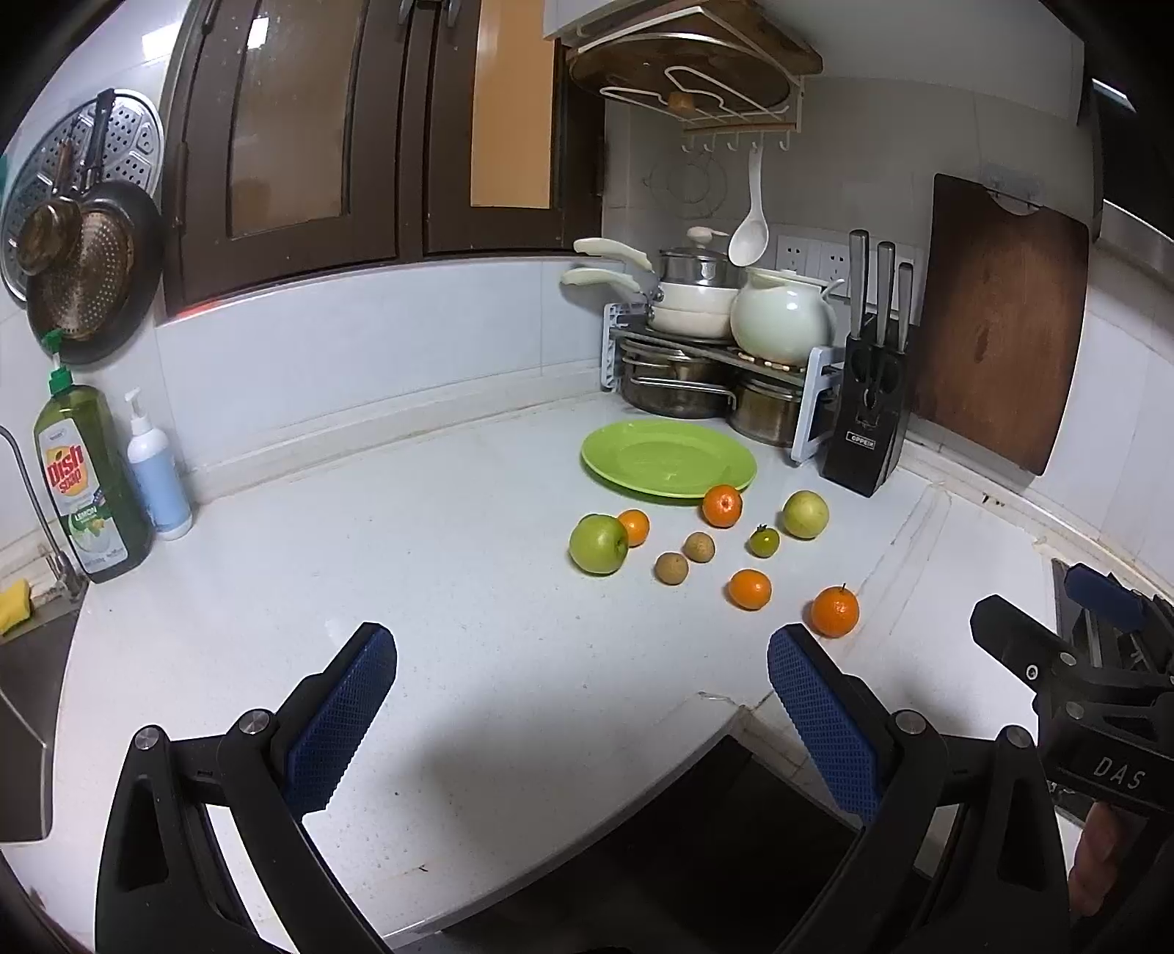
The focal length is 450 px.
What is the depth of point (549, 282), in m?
0.691
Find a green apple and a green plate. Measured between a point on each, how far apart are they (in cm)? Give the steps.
Green apple: at (601, 538), depth ≈ 36.6 cm
Green plate: at (662, 459), depth ≈ 57.9 cm
Offset across the image ≈ 12.1 cm
Depth offset = 57.9 - 36.6 = 21.3 cm
Total distance = √(offset across the image² + depth offset²) = √(12.1² + 21.3²) = 24.5 cm
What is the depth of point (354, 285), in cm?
50.3
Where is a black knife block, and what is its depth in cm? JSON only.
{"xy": [866, 442], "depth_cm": 50.3}
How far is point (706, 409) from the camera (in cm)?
72.5
